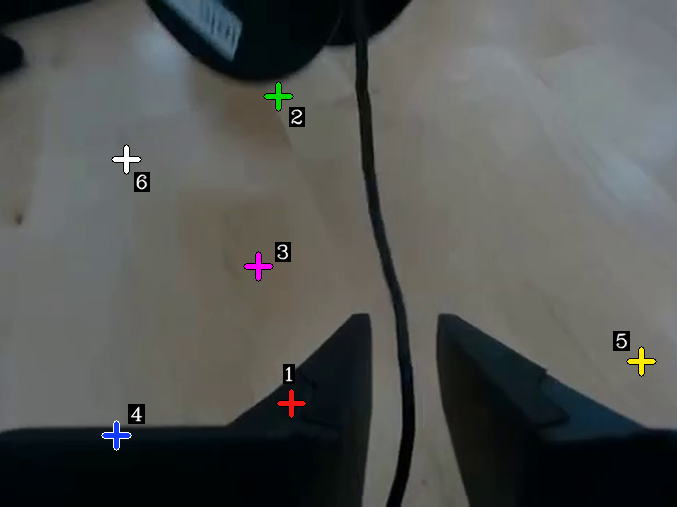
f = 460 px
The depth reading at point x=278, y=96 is twenty-five centimetres.
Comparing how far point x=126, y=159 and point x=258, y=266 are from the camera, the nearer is point x=258, y=266.
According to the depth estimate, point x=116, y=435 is four centimetres from the camera.
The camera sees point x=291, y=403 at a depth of six centimetres.
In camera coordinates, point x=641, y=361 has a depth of fourteen centimetres.
